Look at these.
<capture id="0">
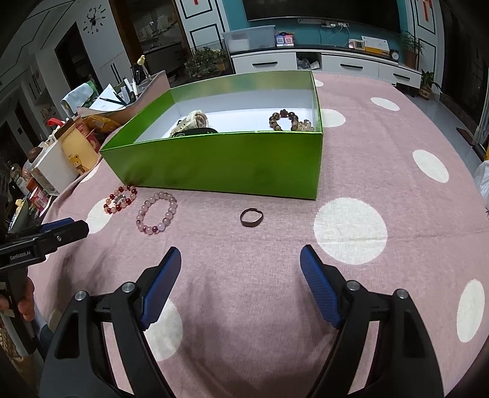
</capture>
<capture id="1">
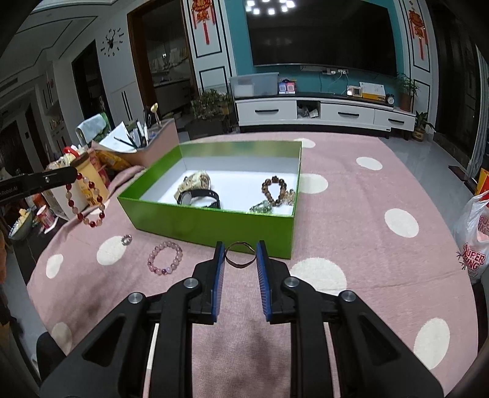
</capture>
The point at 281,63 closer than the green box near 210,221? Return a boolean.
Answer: False
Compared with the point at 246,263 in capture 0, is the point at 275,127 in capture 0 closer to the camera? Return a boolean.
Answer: False
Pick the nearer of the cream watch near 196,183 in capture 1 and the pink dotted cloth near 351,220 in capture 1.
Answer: pink dotted cloth
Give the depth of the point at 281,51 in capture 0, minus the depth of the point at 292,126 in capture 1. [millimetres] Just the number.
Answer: -499
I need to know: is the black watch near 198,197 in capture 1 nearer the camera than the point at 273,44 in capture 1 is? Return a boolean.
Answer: True
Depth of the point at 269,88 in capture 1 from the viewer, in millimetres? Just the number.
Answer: 1584
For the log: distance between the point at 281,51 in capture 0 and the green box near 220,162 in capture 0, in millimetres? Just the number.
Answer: 1726
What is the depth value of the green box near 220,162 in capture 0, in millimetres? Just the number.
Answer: 164
